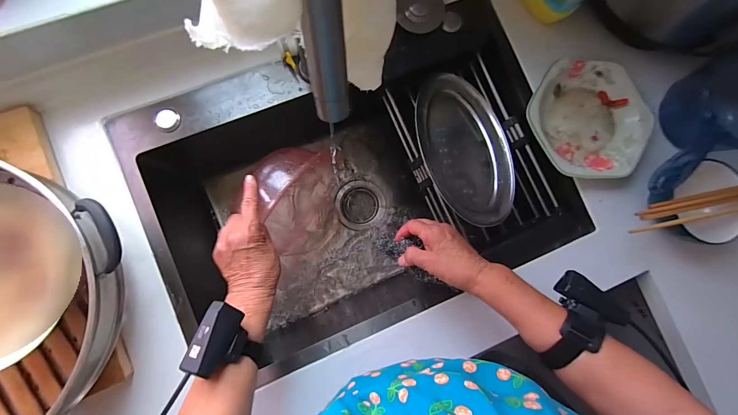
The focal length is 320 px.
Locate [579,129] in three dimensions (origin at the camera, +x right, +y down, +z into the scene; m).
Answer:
(0.342, -0.126, 0.526)

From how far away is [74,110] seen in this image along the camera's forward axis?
0.457 meters

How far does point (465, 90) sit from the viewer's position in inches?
22.63

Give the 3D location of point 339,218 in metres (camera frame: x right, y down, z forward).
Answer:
(-0.062, 0.023, 0.678)

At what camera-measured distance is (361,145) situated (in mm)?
700

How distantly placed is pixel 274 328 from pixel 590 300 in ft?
1.687

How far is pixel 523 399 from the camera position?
0.246 m

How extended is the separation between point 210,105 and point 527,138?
1.642 ft

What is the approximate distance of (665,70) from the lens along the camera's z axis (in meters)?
0.533

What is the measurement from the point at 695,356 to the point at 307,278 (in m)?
1.160

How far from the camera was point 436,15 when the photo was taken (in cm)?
52.1

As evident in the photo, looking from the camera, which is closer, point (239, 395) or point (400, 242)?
point (239, 395)

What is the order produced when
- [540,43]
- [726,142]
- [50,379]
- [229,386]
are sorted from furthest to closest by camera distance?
[540,43] > [726,142] > [50,379] > [229,386]

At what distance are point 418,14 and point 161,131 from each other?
43.6cm

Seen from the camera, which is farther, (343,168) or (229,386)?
(343,168)

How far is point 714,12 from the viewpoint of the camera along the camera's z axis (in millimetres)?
461

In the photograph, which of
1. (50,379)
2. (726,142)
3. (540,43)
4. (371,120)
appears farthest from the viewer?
(371,120)

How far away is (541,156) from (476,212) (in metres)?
0.140

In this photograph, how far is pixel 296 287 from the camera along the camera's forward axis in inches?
25.31

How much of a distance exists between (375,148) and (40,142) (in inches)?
21.04

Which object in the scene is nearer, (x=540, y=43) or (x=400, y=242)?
(x=400, y=242)

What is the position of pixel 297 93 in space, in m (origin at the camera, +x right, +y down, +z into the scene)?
(-0.112, -0.179, 0.508)

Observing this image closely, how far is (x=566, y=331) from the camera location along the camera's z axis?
0.330 m
